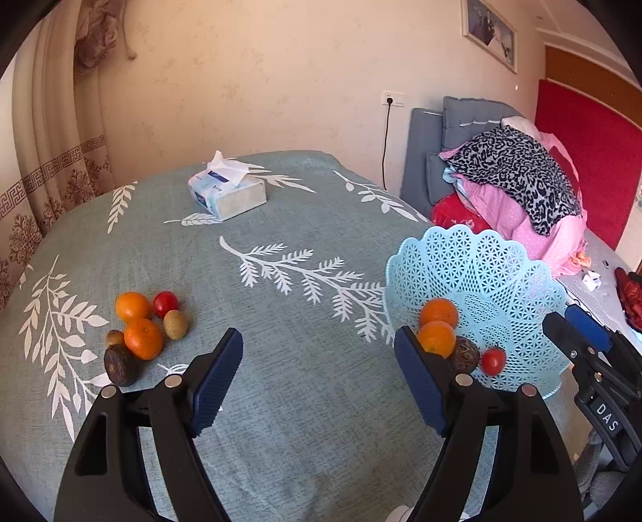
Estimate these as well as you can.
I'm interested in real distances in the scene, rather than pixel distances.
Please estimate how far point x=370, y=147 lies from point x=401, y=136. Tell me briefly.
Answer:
Close to 25.7 centimetres.
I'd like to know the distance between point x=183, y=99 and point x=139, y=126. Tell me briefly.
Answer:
Somewhere around 23.3 centimetres.
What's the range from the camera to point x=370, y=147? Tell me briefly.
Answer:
Maybe 135.1 centimetres.
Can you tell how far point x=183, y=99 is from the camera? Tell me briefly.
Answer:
The depth is 78.9 centimetres.
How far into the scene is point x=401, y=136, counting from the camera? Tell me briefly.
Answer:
138.2 centimetres from the camera.
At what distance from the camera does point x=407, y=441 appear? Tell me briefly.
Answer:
Roughly 14.3 centimetres from the viewpoint.
